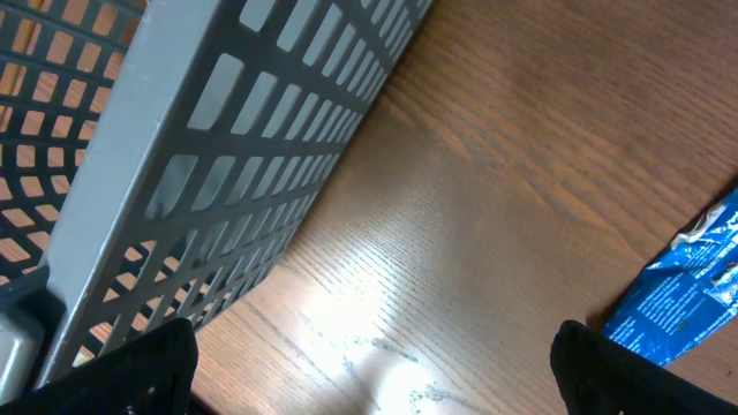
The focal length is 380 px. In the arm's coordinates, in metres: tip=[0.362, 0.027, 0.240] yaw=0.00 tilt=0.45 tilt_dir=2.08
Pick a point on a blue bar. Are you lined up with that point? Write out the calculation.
Blue bar: at (680, 293)
Where the gripper would land: (434, 226)
Error right in the image ~ 0.184 m
Error up in the image ~ -0.041 m
Image right, in the arm's axes = (cos(yaw), sin(yaw)) = (cos(0.00), sin(0.00)) = (1.000, 0.000)
Image up, in the arm's axes = (-sin(yaw), cos(yaw)) = (0.000, 1.000)
Move = error right * image right + error up * image up = 0.184 * (1.000, 0.000) + (-0.041) * (0.000, 1.000) = (0.184, -0.041) m
New position = tip + move = (0.362, 0.027) + (0.184, -0.041) = (0.546, -0.014) m
Distance to move = sqrt(0.184**2 + (-0.041)**2) = 0.189 m
Lined up (within 0.02 m)? 0.189 >= 0.02, so no
